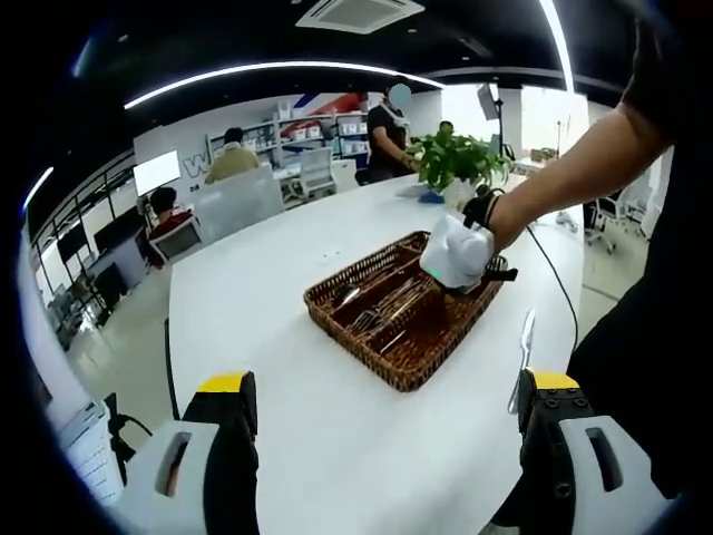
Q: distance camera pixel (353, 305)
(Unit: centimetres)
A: 41.1 centimetres from the camera.
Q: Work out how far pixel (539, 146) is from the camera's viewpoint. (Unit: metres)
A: It's roughly 3.484 metres from the lens.
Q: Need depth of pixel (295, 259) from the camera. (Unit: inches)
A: It's 25.2 inches away.
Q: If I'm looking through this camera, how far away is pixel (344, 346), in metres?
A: 0.354 metres.
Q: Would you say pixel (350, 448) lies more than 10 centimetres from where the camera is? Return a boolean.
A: True
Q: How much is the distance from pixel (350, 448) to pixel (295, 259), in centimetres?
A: About 52.7 centimetres.
